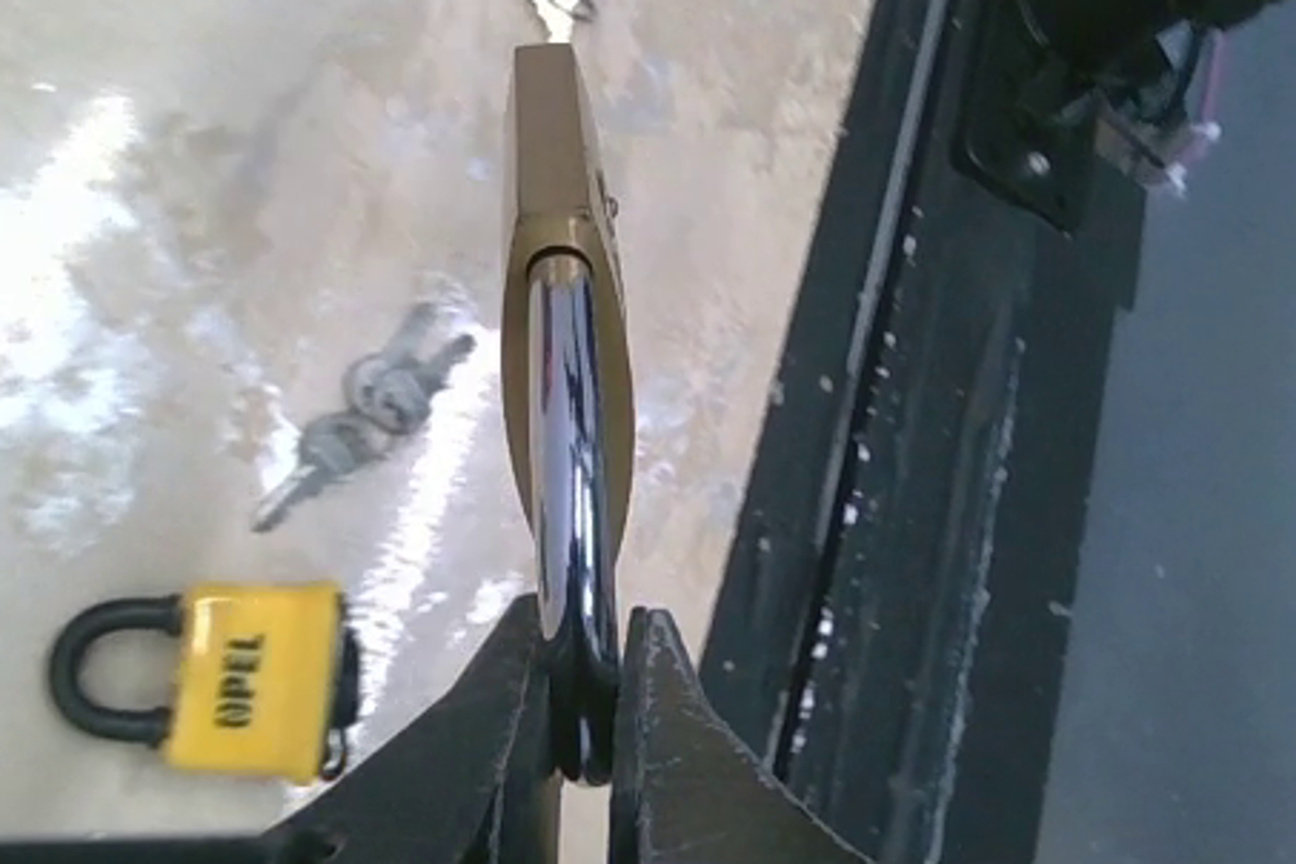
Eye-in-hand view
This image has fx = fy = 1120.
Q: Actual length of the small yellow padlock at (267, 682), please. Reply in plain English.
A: At its longest, the small yellow padlock at (267, 682) measures roughly 6.9 centimetres.
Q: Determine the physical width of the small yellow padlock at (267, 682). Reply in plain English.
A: The breadth of the small yellow padlock at (267, 682) is about 4.2 centimetres.
